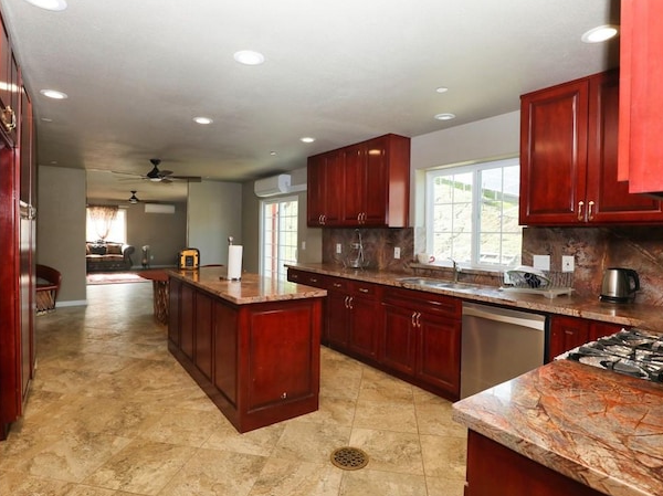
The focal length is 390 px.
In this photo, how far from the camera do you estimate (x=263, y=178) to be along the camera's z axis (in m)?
7.21

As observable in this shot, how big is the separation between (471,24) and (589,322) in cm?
173

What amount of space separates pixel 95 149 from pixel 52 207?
2.09 m

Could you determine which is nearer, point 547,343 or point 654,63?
point 654,63

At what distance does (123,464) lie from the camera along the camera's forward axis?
213 cm

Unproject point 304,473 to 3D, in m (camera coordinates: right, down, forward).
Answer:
(-0.15, 1.22, 2.10)

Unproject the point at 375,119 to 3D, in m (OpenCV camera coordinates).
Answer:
(0.39, -1.14, 3.54)

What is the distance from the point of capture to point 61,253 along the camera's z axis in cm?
633

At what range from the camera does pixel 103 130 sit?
13.2 ft

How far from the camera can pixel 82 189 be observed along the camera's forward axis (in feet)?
21.3

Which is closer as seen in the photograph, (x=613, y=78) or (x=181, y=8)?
(x=181, y=8)

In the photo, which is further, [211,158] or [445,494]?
[211,158]

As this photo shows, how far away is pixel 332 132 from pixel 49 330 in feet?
14.1

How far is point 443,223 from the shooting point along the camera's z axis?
408 cm

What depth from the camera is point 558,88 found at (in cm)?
269

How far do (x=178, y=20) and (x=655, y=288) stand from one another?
3226mm

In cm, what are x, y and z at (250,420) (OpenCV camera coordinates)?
(-53, 113, 254)

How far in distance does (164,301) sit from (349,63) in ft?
13.8

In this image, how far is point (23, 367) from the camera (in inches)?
104

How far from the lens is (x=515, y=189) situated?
11.4 ft

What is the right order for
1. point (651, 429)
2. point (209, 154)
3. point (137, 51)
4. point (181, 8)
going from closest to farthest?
point (651, 429) → point (181, 8) → point (137, 51) → point (209, 154)

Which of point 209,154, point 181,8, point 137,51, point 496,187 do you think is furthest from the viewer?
point 209,154

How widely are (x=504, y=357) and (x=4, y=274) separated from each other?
125 inches
